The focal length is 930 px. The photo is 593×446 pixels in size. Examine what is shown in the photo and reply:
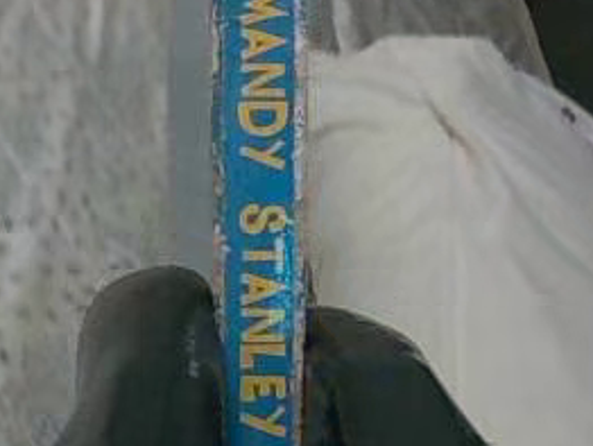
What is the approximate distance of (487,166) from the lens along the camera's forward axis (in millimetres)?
564

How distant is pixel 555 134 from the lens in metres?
0.651

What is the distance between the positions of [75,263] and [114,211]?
55 mm

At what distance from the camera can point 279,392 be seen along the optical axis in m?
0.079

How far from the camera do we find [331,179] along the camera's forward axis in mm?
592

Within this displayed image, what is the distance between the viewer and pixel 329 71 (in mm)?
663

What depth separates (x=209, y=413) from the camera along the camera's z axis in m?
0.071

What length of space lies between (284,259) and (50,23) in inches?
22.91

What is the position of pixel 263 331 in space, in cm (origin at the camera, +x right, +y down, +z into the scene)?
(-0.3, 0.9, 8.0)

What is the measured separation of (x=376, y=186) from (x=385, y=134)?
1.68 inches

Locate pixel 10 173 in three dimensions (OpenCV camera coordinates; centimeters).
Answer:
(-16.4, -2.8, 51.4)

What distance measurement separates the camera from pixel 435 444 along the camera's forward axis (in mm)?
70

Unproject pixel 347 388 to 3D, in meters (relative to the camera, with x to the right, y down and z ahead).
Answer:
(0.004, 0.013, 0.075)

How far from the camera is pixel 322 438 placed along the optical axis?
7.7 centimetres

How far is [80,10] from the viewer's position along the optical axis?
650 mm
